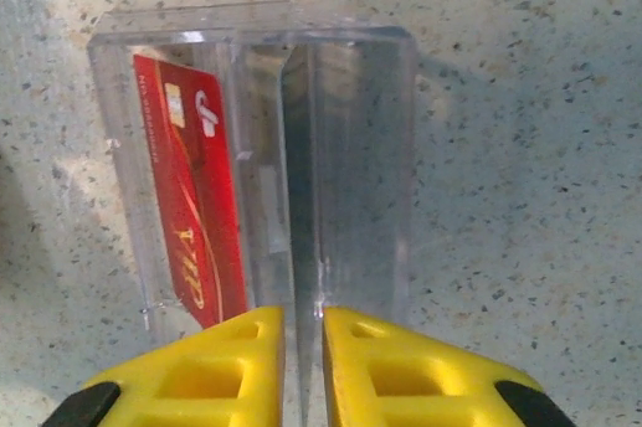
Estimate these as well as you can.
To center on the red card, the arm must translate left.
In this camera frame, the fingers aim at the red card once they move up.
